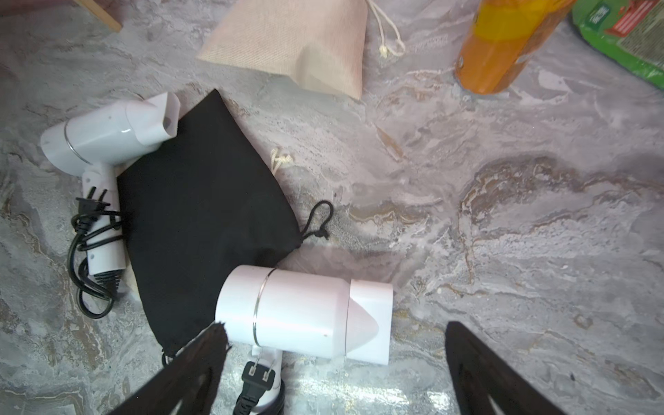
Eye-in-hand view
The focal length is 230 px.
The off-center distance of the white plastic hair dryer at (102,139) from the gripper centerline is 0.283 m left.
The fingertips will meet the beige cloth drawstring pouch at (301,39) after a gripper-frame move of 0.036 m left, 0.123 m up and 0.234 m forward.
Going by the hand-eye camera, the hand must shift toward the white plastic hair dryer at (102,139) up.
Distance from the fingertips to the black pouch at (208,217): 0.244 m.
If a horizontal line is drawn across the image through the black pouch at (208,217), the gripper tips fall below it.
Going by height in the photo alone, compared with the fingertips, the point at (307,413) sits lower.
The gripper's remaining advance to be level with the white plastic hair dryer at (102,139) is 0.221 m.
